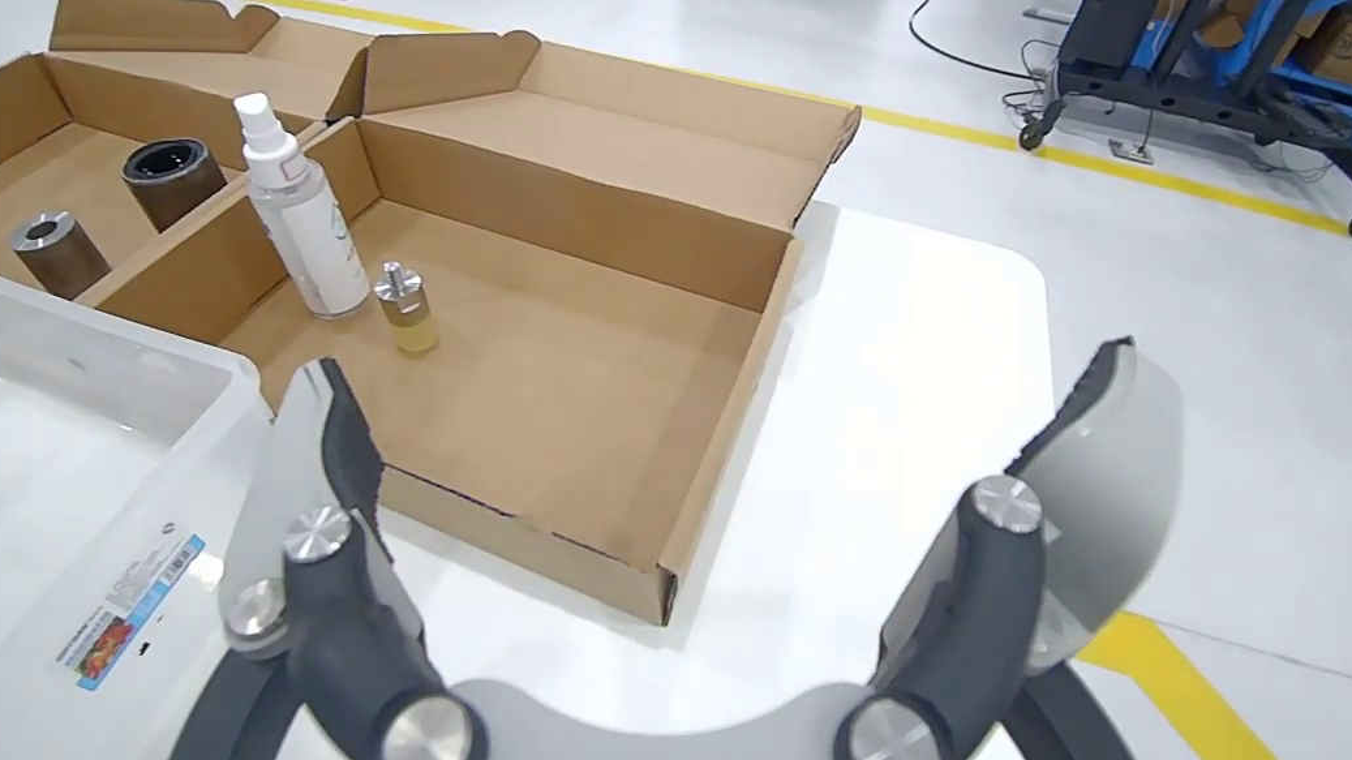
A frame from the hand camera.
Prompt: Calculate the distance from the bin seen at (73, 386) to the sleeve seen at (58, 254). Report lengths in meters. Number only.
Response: 0.096

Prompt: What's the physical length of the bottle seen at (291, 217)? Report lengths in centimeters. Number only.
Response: 13.7

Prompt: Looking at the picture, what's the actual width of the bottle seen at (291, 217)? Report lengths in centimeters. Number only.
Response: 4.1

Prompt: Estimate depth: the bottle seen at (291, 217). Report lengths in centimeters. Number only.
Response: 33.6

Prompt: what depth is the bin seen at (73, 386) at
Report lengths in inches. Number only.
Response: 12.8

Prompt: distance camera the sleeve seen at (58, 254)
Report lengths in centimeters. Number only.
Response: 36.0

